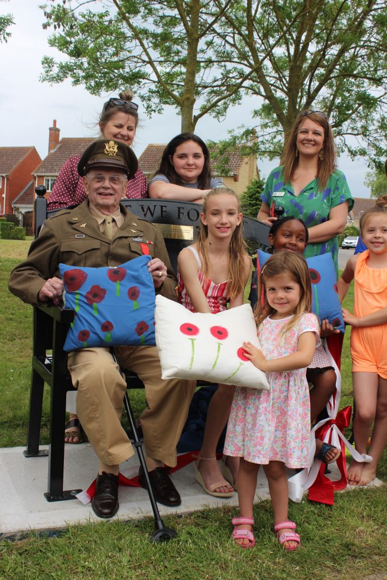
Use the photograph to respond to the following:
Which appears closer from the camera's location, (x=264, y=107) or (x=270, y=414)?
(x=270, y=414)

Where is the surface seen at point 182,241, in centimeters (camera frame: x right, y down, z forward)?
(-8, -34, 406)

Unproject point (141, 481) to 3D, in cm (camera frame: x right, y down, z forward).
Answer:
(-29, 105, 316)

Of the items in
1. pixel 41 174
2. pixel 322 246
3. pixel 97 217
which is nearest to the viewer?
pixel 97 217

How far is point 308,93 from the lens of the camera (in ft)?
42.3

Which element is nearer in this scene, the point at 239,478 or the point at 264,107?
the point at 239,478

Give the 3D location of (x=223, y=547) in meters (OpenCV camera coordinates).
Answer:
(0.14, 1.16, 2.59)

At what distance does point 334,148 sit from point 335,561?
8.61 ft

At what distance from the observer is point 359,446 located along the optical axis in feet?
11.7

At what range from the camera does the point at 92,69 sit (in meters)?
11.4

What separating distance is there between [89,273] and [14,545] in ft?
4.24

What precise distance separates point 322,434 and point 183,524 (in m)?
0.91

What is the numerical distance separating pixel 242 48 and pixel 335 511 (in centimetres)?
1223

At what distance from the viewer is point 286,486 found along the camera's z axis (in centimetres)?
276

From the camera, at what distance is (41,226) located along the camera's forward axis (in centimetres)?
349

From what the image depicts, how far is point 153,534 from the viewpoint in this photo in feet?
8.55

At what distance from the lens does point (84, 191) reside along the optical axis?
12.1ft

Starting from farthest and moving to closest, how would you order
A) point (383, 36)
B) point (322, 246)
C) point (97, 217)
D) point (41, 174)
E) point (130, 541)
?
1. point (41, 174)
2. point (383, 36)
3. point (322, 246)
4. point (97, 217)
5. point (130, 541)

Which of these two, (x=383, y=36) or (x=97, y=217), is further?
(x=383, y=36)

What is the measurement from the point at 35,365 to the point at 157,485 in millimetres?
1040

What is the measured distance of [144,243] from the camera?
3.41 metres

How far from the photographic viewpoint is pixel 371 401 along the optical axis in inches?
136

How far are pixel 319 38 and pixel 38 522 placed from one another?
1239 centimetres
